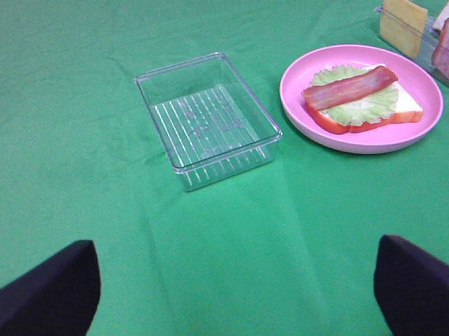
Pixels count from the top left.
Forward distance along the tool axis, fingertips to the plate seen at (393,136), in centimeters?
About 35.7 centimeters
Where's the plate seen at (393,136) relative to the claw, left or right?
Right
